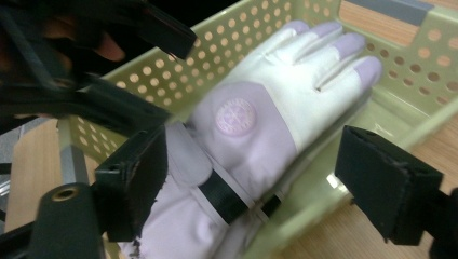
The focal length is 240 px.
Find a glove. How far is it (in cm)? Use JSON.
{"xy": [299, 80], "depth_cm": 17.0}
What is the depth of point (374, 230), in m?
0.171
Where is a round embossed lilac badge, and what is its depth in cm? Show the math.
Pixel: (236, 114)
Opposite edges: (216, 117), (255, 117)
Apparent size = 255 - 216 = 39 px
Real size ≈ 2.8 cm
Distance = focal length * real size / apparent size = 240 * 2.8 / 39 = 17.2 cm
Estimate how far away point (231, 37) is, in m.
0.267
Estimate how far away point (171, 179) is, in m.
0.155
